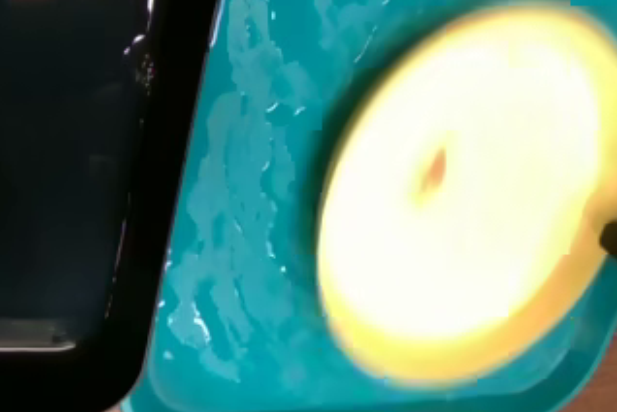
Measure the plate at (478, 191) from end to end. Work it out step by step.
True size ≈ 19.4 cm
Opposite edges: (390, 379), (558, 7)
Size in the image = √((558 - 390)² + (379 - 7)²) = 408 px
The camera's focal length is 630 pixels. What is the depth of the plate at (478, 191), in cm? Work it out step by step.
Depth = focal length · true size / size in the image = 630 · 19.4 / 408 = 30.0 cm
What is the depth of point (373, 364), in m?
0.314
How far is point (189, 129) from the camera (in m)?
0.203
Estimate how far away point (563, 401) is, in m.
0.401
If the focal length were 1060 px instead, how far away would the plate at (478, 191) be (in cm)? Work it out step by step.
Depth = focal length · true size / size in the image = 1060 · 19.4 / 408 = 50.4 cm
